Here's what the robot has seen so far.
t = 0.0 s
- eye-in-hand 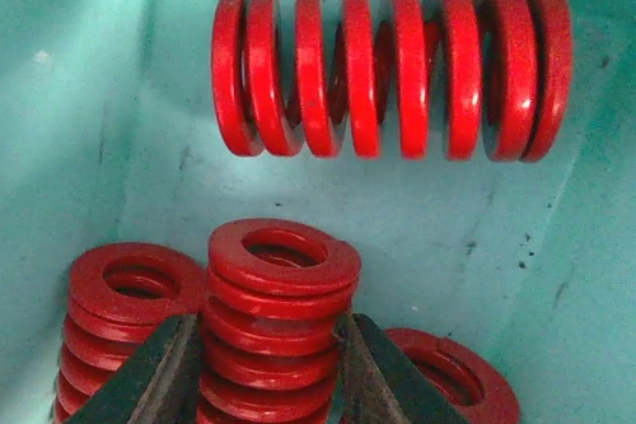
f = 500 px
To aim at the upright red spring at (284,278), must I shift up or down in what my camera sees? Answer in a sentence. It has to go up to point at the upright red spring at (284,278).
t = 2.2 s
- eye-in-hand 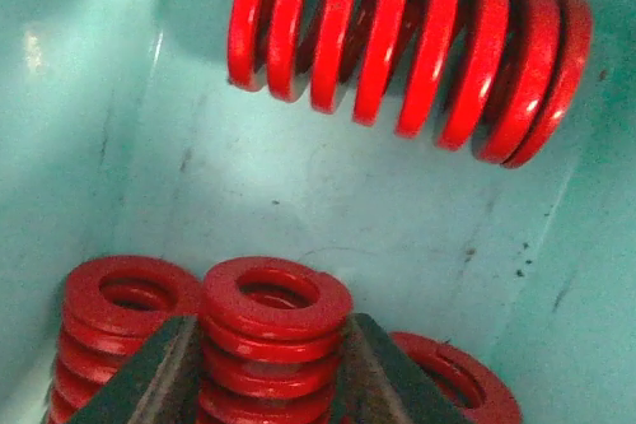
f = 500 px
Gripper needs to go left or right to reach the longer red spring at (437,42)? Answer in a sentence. Pretty sure it's right.
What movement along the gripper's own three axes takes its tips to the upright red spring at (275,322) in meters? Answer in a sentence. I'd say 0.001 m right, 0.013 m up and 0.008 m back.
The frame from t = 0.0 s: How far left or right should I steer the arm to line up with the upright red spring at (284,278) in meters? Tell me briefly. Best guess: 0.003 m right.
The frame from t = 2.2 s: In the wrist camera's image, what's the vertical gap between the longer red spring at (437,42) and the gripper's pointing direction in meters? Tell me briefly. Target offset 0.057 m up.
